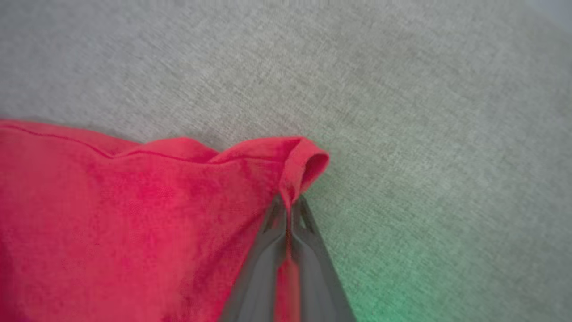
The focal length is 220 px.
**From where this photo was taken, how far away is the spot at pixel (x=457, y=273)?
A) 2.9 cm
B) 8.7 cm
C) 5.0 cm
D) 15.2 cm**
B

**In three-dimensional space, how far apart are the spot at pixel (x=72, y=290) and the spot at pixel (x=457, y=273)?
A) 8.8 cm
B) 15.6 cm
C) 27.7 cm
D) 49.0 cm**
B

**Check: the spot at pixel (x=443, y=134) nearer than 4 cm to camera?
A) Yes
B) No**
B

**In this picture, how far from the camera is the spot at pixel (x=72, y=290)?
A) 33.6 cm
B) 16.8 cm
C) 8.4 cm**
C

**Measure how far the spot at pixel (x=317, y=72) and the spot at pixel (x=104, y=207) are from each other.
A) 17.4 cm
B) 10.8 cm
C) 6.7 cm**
B

